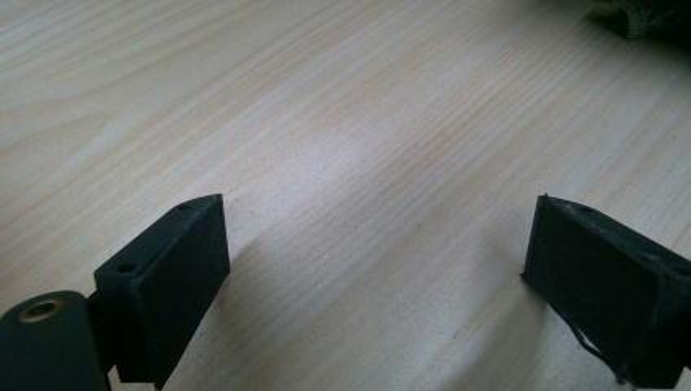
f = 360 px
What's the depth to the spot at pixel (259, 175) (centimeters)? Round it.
12
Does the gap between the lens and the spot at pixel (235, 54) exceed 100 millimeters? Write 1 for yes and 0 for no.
1
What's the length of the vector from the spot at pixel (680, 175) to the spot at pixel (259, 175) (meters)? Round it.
0.14
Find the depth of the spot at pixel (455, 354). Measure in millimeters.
92
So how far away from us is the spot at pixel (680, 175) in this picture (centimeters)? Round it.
12
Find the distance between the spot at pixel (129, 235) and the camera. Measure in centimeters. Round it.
11
